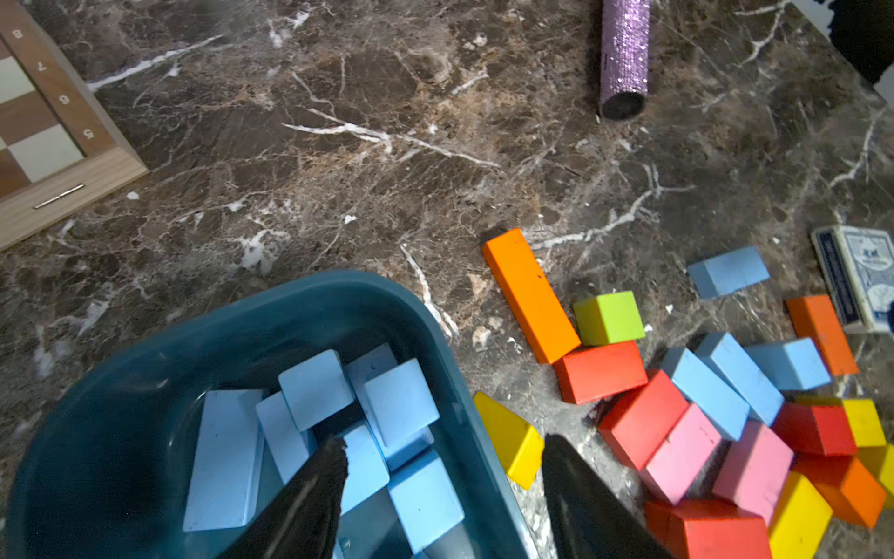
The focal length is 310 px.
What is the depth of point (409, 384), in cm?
15.7
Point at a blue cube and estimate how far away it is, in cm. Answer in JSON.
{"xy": [318, 392], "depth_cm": 16.2}
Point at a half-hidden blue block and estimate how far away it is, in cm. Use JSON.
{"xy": [734, 270], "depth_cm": 25.9}
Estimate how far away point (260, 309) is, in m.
0.140
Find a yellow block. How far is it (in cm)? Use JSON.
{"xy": [517, 439], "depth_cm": 18.0}
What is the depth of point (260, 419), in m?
0.157
